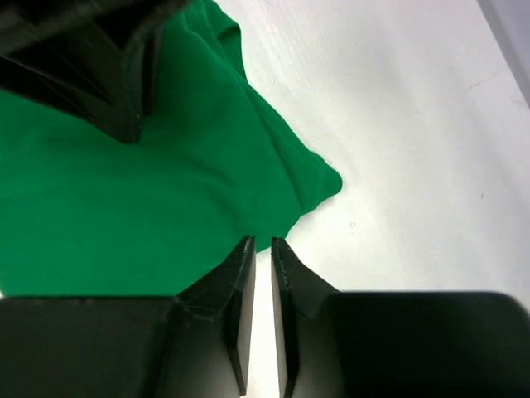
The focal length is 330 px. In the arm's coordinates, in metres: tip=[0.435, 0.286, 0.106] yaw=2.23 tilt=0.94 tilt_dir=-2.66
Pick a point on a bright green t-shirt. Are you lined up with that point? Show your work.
Bright green t-shirt: pixel (124, 191)
Going straight down, the gripper lands at: (262, 243)
Offset right in the image ≈ -0.071 m
Offset up in the image ≈ 0.028 m
Image right, in the arm's axes = (cos(yaw), sin(yaw)) = (cos(2.23), sin(2.23)) = (-0.612, 0.790)
Image up, in the arm's axes = (-sin(yaw), cos(yaw)) = (-0.790, -0.612)
Move = offset right × image right + offset up × image up = -0.071 × (-0.612, 0.790) + 0.028 × (-0.790, -0.612) = (0.021, -0.073) m
Goal = tip + move = (0.435, 0.286) + (0.021, -0.073) = (0.456, 0.213) m
Distance to move = √(0.021² + (-0.073)²) = 0.076 m
Lined up (within 0.02 m)? 0.076 ≥ 0.02, so no
